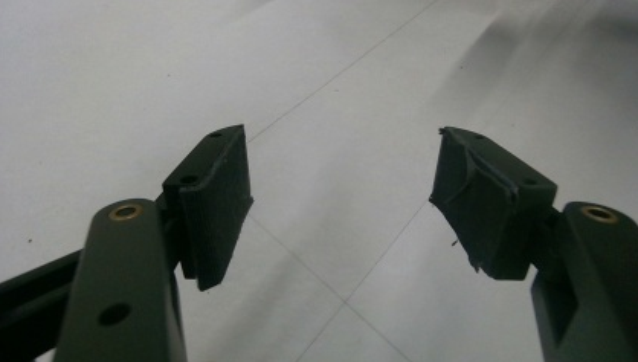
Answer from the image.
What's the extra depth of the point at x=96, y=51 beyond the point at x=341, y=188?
Approximately 3.8 cm

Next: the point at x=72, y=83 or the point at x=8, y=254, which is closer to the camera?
The point at x=8, y=254

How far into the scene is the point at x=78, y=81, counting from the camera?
Approximately 19.5 cm

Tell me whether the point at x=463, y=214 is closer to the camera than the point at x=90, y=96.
Yes

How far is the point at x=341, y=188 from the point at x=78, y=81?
Approximately 16.8 cm

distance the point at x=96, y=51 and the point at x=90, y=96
Approximately 4.0 cm

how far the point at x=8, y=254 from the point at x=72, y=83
Approximately 10.4 cm

